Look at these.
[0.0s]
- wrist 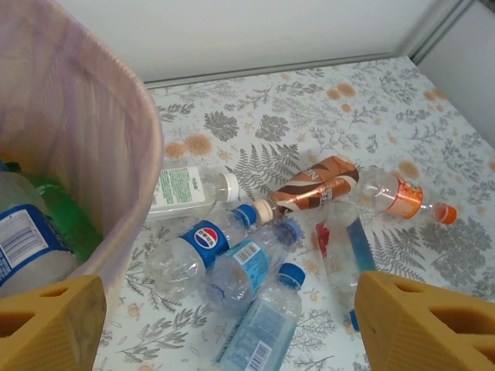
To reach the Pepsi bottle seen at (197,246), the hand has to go left.
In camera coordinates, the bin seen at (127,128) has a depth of 17.7 centimeters.
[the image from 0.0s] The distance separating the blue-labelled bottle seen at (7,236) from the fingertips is 20.0 centimeters.
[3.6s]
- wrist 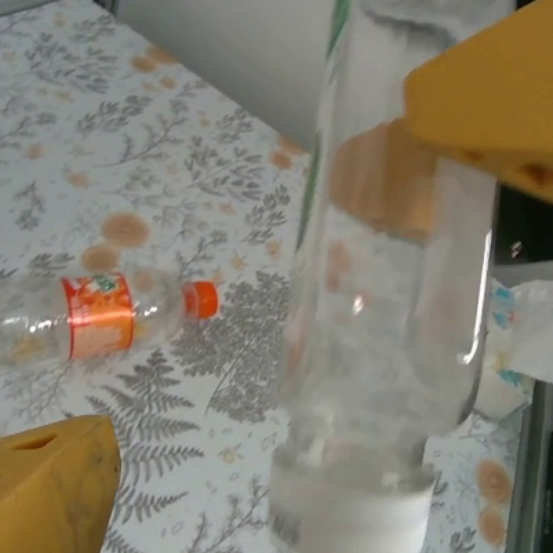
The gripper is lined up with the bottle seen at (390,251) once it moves 1.1 centimeters to the right and 1.6 centimeters up.
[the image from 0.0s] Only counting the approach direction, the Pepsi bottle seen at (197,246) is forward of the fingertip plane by 23.1 centimeters.
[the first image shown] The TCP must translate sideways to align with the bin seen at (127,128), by 5.3 centimeters to the left.
